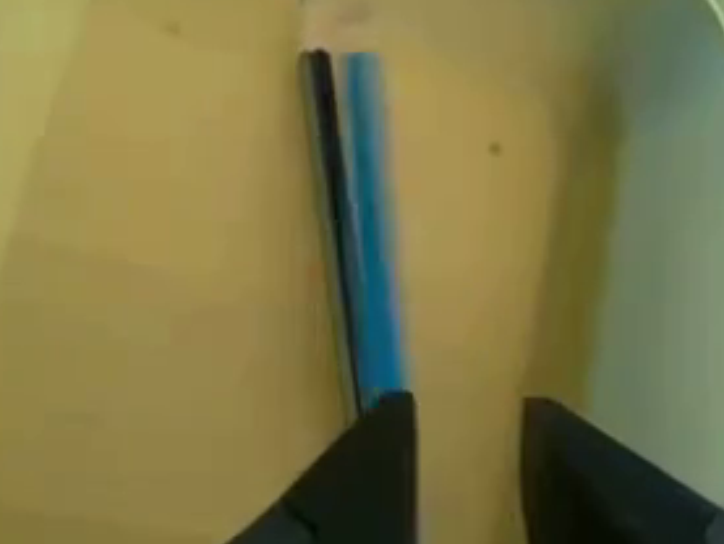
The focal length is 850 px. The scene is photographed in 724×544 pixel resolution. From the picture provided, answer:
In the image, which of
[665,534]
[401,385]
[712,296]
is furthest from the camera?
[401,385]

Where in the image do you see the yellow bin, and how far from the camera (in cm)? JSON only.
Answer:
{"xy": [641, 184], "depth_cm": 17.3}

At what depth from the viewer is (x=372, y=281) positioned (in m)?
0.169

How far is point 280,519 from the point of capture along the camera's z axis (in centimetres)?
7.6

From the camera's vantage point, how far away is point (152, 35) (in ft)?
0.547

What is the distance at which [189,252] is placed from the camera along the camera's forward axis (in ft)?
0.525

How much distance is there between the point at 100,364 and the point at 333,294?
0.046 metres

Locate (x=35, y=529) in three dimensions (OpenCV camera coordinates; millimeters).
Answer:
(-56, 44, 143)

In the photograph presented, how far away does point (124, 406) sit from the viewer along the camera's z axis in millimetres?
151

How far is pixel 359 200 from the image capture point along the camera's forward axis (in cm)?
17.2

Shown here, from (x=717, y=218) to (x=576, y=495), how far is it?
0.085 meters

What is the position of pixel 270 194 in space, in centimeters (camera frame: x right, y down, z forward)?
(-1.8, -1.5, 16.7)

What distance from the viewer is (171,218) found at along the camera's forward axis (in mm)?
160

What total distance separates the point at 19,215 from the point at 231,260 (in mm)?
38

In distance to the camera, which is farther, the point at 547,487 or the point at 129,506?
the point at 129,506

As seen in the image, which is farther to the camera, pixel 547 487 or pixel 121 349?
pixel 121 349

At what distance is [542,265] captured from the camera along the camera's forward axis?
0.602ft
